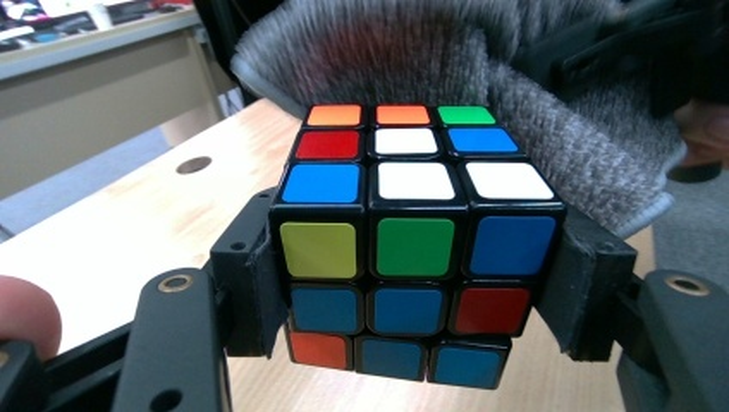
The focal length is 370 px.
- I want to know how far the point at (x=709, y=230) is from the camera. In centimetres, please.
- The point at (x=709, y=230) sits about 123.5 cm away.
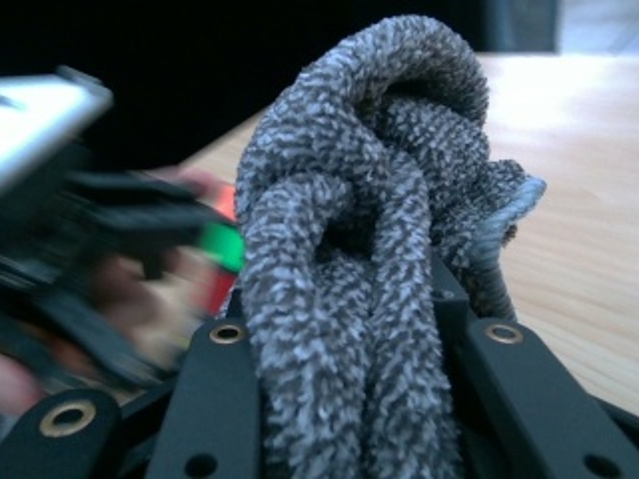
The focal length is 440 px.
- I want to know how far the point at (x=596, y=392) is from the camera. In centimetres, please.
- The point at (x=596, y=392) sits about 20.8 cm away.
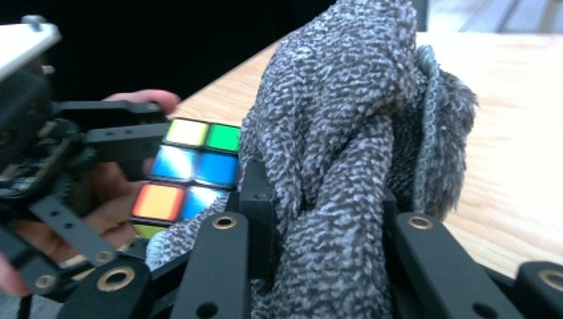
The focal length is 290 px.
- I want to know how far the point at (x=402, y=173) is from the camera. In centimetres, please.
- The point at (x=402, y=173) sits about 9.6 cm away.
